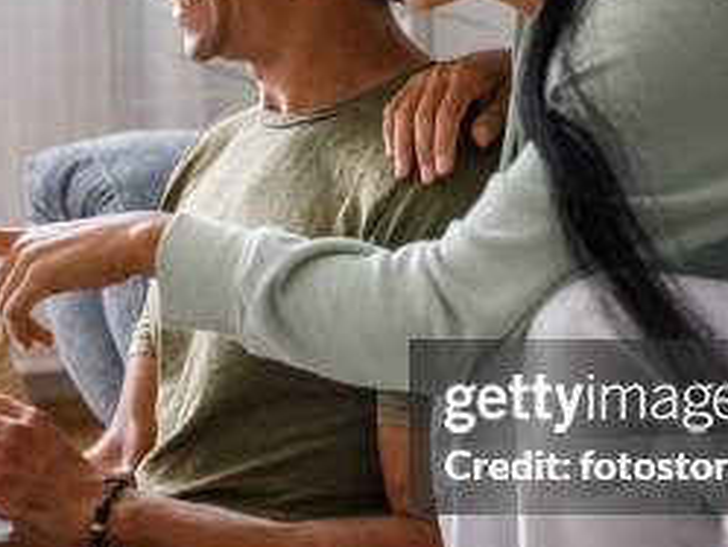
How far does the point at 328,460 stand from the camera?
58.6 inches

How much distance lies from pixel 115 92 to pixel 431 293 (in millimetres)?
2590

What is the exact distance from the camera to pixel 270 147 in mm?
1607

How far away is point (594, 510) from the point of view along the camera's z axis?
120 cm

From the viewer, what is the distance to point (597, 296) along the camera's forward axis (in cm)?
119

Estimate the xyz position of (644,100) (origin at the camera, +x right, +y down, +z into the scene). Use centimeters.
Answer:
(16, -10, 119)

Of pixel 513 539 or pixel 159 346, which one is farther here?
pixel 159 346

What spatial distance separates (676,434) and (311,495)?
0.32 m

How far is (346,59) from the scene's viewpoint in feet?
5.29

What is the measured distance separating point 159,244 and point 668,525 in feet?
1.20

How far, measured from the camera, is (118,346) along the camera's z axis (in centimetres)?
236

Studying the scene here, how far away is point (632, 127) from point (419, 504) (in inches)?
13.9

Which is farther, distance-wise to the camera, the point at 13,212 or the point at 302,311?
the point at 13,212

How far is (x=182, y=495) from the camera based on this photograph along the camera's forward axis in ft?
4.97

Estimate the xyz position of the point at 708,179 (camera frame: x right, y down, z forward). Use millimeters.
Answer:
(195, -53, 1215)

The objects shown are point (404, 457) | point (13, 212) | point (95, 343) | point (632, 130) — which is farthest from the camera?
point (13, 212)

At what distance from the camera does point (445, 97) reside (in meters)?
1.45

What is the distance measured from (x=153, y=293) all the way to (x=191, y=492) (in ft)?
0.95

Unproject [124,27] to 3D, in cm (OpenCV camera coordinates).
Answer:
(-43, -44, 376)

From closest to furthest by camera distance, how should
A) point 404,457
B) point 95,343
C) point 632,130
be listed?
1. point 632,130
2. point 404,457
3. point 95,343

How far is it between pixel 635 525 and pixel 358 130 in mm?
456

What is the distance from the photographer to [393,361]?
127cm

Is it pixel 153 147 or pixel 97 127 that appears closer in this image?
pixel 153 147
